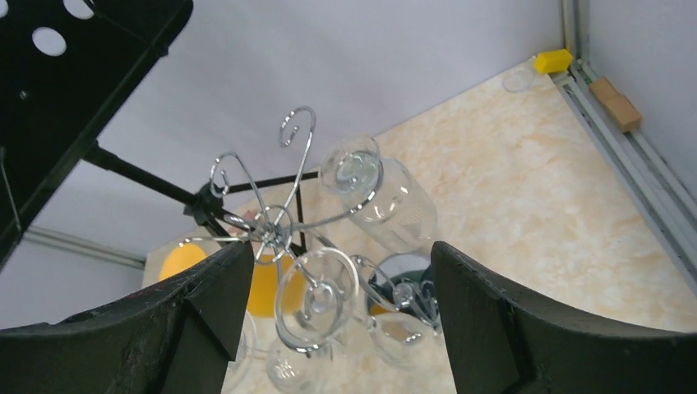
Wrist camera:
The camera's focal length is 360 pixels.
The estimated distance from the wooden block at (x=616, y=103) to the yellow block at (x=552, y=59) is 4.8 inches.
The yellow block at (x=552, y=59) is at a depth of 23.3 inches.
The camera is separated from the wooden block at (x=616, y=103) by 21.4 inches.
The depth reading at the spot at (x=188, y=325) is 3.5 inches.
